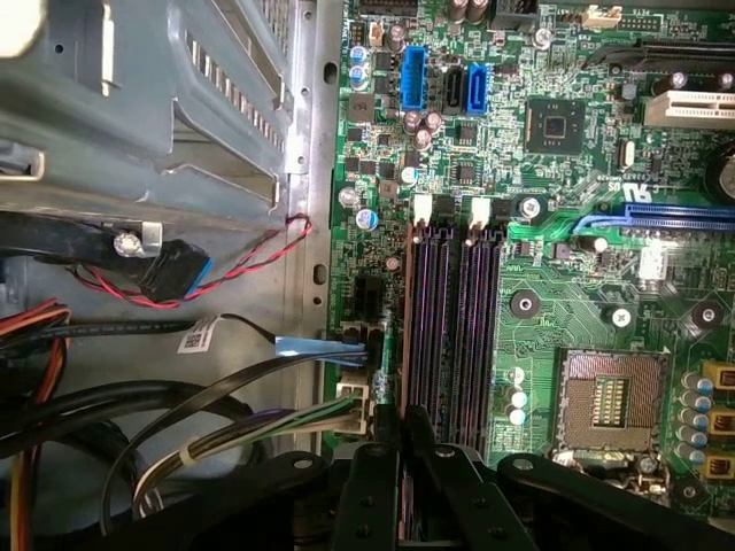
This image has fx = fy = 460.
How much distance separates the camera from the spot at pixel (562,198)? 18.1 cm.
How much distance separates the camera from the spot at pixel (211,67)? 9.8 cm.
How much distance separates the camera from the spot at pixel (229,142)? 11.1 cm.
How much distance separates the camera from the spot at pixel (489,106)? 17.8 cm.
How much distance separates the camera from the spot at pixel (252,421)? 14.1 cm.
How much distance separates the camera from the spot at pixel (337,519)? 8.3 cm.
